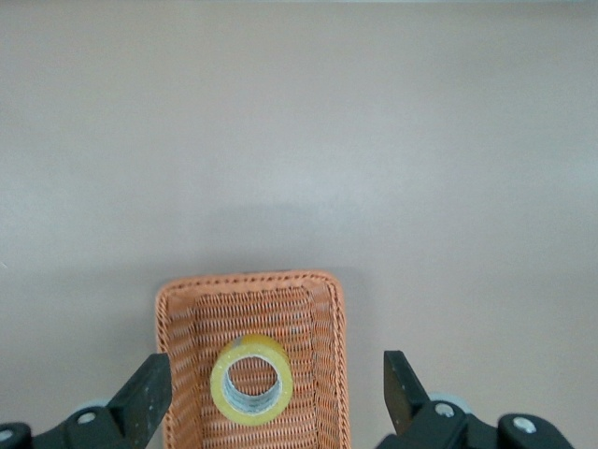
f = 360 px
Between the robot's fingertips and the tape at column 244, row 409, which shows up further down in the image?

The tape at column 244, row 409

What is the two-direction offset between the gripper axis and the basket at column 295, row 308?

0.6 cm to the right; 10.3 cm down

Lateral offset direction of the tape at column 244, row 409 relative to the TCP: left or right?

Left

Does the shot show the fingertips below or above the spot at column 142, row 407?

Above

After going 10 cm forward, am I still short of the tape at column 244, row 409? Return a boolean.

True

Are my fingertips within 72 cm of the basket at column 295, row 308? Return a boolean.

True

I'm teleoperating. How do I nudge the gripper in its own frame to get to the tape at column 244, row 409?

6.4 cm to the left; 22.6 cm down; 30.2 cm forward

